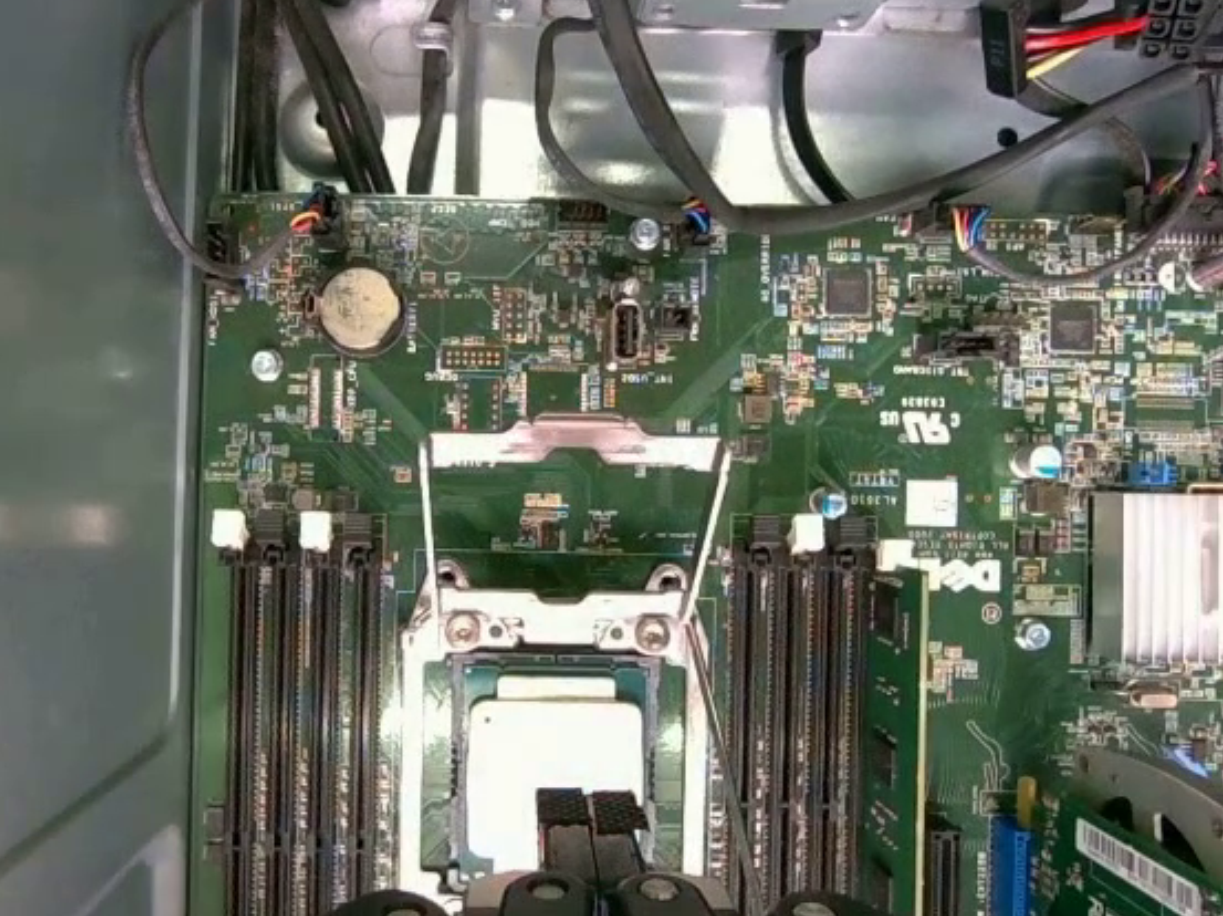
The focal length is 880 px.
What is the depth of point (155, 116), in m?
0.194
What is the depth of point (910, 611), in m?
0.191
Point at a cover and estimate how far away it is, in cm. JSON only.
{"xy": [578, 436], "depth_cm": 21.8}
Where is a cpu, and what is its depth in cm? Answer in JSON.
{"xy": [553, 748], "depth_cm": 20.9}
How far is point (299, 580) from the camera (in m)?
0.214
